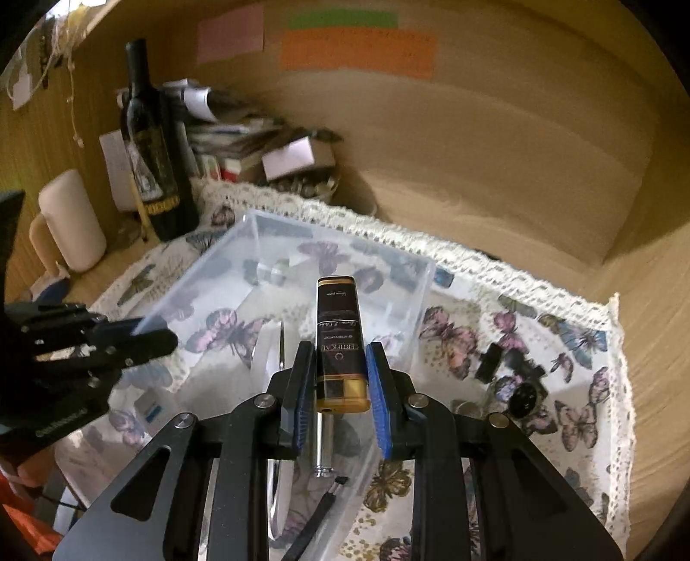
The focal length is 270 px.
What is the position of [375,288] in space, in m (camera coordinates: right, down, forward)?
(0.037, 0.001, 0.260)

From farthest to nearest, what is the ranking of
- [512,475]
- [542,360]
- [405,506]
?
[542,360], [405,506], [512,475]

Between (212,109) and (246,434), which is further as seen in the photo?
(212,109)

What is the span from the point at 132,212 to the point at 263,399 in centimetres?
47.7

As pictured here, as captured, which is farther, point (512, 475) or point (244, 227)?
point (244, 227)

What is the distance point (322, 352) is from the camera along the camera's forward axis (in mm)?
114

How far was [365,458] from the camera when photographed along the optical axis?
156mm

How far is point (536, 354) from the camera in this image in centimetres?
21.0

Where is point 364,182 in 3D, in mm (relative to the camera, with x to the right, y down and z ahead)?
(37, -147, 358)

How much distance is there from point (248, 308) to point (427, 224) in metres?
0.265

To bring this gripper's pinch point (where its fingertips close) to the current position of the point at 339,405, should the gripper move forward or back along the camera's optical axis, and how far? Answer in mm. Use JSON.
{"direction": "back", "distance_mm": 30}

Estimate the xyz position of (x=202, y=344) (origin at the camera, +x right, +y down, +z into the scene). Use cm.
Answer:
(-11.9, 5.1, 20.8)

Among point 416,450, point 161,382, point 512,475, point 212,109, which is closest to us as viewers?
point 512,475

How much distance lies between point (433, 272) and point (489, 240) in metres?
0.214

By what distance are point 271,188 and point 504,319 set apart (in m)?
0.305

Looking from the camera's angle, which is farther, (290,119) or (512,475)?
(290,119)

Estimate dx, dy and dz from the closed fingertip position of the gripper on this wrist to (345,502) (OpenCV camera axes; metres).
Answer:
(0.004, 0.106, 0.003)

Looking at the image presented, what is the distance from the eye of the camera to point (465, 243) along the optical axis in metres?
0.349

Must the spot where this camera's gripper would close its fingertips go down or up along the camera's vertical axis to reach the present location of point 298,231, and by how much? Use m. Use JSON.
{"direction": "up", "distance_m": 0.082}

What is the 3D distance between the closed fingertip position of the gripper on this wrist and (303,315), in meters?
0.114

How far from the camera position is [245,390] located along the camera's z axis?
7.28 inches

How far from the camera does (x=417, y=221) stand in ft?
1.185

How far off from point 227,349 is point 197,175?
0.812 ft

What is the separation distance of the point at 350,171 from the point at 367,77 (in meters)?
0.139

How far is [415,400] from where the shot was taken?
7.6 cm

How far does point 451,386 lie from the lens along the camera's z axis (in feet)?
0.642

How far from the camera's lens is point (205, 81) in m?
0.314
